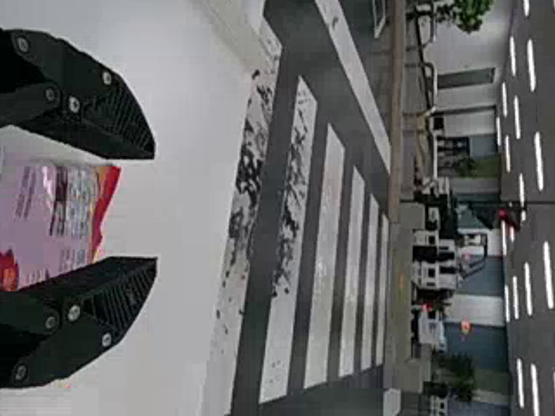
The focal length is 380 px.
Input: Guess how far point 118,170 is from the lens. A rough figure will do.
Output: 0.4 metres
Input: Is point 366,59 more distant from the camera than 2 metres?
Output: Yes
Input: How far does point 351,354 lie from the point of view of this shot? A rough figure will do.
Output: 4.0 metres
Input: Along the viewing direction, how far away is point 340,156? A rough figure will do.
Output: 3.7 metres
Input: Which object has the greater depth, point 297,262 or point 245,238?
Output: Point 297,262
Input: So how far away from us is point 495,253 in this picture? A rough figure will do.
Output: 12.2 metres
